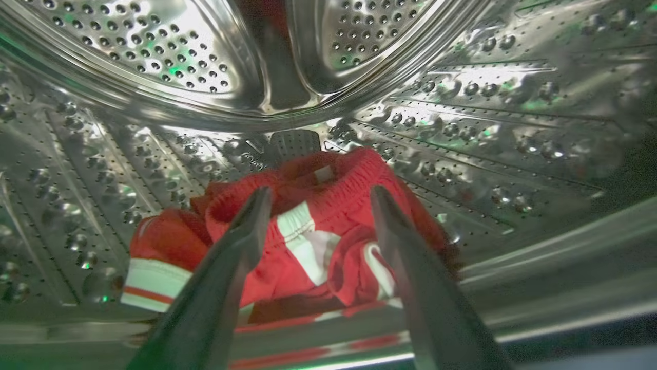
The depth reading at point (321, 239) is 153 millimetres.
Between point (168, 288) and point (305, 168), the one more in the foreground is point (168, 288).
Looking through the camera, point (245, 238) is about 82 millimetres away.
